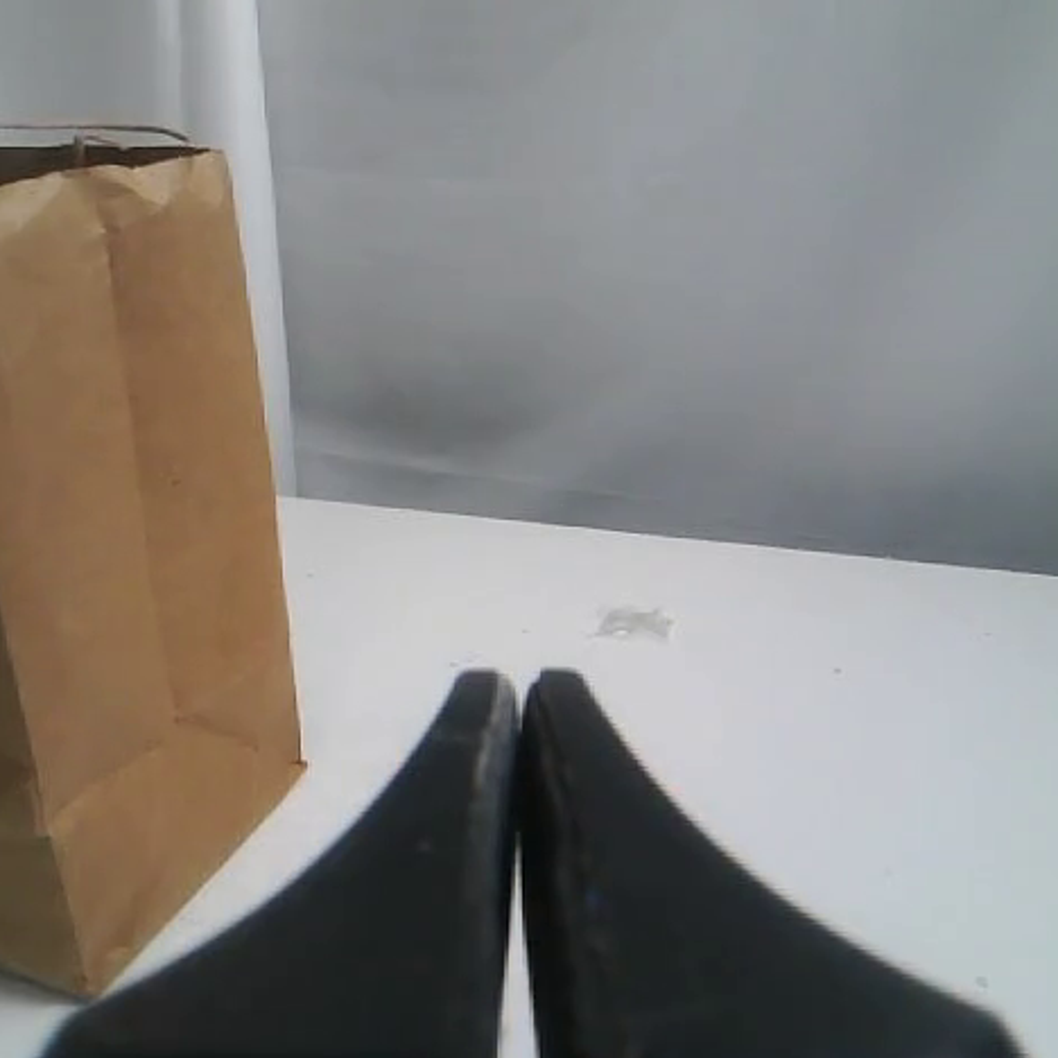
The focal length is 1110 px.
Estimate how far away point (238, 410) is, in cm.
42.6
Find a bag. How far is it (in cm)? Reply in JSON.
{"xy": [32, 545], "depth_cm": 34.2}
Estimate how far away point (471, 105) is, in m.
0.791
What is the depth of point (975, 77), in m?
0.675
